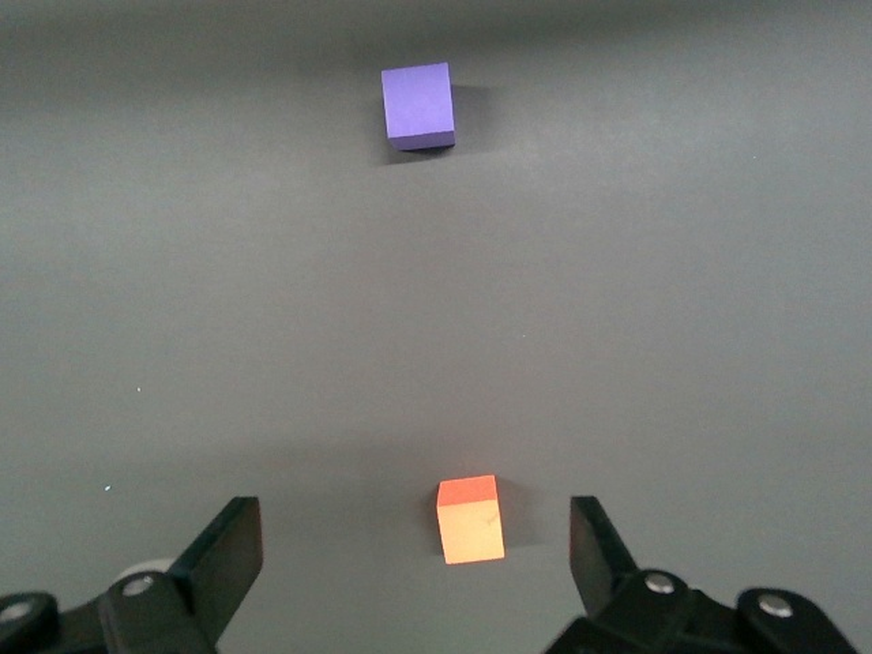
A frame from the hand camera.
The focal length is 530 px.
Q: In this image, is the orange block located at (469,519) narrower than 2.6 centimeters? True or false?
A: false
Q: I'd like the distance from the camera to the purple block located at (418,105). Report lengths in centimeters.
A: 47.7
Q: How far would I have to move to get from the purple block located at (418,105) to the orange block located at (469,519) in a straight line? Report lengths in centimeters.
A: 39.9
